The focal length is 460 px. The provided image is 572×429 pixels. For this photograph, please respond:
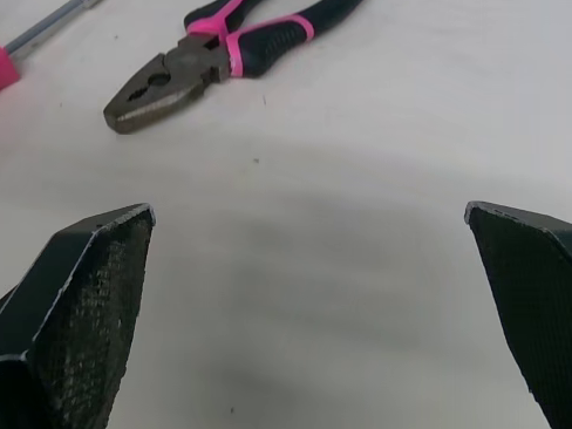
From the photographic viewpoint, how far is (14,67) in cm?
19.4

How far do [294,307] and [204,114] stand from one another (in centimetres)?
9.4

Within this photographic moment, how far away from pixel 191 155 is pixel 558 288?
0.448 ft

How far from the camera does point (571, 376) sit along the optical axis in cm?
7.0

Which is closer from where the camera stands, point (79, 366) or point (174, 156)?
point (79, 366)

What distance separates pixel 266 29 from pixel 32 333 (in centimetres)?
17.7

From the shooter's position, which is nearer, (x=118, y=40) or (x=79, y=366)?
(x=79, y=366)

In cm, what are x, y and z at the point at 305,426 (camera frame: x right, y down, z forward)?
(0.5, 5.5, 12.2)

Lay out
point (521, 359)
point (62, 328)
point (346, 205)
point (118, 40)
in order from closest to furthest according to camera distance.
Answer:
point (62, 328) < point (521, 359) < point (346, 205) < point (118, 40)

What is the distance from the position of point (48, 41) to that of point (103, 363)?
20.2 centimetres

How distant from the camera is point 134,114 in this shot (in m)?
0.179

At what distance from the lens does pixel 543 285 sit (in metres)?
0.076

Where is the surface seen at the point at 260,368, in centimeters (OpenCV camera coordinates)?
(-0.7, 4.3, 13.0)

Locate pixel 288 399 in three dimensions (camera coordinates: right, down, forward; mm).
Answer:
(1, 49, 126)

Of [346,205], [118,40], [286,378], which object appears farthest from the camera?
[118,40]

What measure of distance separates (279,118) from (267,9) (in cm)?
8.0

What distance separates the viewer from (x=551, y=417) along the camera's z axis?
0.076 meters

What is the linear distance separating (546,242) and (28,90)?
0.206 meters

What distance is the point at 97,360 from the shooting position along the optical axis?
0.228 feet

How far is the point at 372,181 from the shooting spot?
170 mm

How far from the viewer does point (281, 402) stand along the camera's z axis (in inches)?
4.92

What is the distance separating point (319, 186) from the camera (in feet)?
0.555

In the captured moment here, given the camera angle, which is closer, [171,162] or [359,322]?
[359,322]
